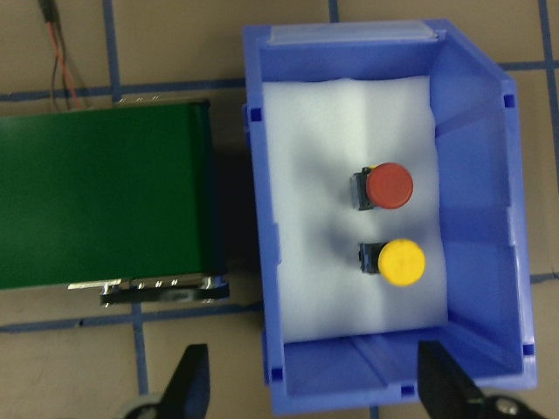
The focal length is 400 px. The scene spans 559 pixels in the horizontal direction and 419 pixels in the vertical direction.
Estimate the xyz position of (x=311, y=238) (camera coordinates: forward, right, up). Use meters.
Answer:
(0.398, 0.026, -0.031)

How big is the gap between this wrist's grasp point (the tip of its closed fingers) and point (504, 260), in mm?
227

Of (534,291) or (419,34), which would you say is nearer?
(419,34)

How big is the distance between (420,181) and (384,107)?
0.082 meters

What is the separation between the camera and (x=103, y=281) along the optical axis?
0.346m

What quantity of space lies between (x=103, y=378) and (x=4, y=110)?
0.293 meters

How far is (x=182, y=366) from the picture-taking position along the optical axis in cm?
13.0

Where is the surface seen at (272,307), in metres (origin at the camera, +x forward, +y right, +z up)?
(0.289, -0.009, -0.072)

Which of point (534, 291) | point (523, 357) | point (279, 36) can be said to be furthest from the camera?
point (534, 291)

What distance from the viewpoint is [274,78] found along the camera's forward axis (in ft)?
1.293

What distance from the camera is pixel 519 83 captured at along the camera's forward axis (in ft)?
1.462

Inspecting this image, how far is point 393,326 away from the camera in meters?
0.401

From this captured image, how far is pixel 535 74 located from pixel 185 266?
16.80 inches

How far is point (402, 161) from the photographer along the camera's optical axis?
0.407 meters

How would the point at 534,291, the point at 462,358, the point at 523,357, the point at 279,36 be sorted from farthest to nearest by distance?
the point at 534,291 → the point at 279,36 → the point at 462,358 → the point at 523,357

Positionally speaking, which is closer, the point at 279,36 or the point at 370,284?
the point at 279,36

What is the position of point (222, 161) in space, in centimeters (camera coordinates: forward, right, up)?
(42.2, -6.5, 4.7)

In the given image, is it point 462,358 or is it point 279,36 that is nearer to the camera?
point 462,358

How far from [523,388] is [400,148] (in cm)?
23.1

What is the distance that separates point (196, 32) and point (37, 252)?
0.866 ft

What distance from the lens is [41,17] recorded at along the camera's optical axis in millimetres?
413

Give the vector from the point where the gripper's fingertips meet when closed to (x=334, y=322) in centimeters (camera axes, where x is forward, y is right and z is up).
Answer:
(23.8, 3.9, -5.4)

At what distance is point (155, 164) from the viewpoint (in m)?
0.351

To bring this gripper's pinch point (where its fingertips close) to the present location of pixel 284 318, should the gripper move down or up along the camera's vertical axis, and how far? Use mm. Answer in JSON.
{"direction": "down", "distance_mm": 49}

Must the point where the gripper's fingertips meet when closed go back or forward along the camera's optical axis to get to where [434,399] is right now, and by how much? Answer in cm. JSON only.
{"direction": "back", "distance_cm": 2.7}

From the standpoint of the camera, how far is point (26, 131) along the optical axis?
345mm

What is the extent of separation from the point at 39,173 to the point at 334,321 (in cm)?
30.1
